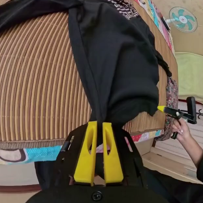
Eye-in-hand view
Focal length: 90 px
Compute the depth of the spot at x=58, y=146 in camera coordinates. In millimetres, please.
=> 147 mm
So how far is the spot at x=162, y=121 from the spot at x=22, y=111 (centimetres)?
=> 63.2 cm
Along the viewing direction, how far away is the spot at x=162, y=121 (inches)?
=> 19.1 in
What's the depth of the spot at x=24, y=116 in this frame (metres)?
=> 0.118 m
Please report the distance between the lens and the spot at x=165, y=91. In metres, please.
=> 0.494 m
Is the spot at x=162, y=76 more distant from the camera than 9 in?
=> Yep
